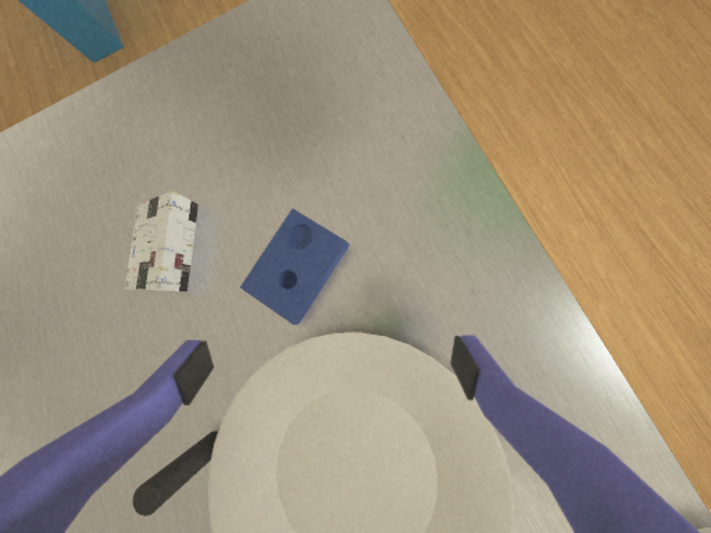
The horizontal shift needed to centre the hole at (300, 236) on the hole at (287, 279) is 4 centimetres.
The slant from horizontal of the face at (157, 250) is 25 degrees.
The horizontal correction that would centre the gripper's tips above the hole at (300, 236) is 9 centimetres.
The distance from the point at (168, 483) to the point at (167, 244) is 18 centimetres.
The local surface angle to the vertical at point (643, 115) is 90 degrees.
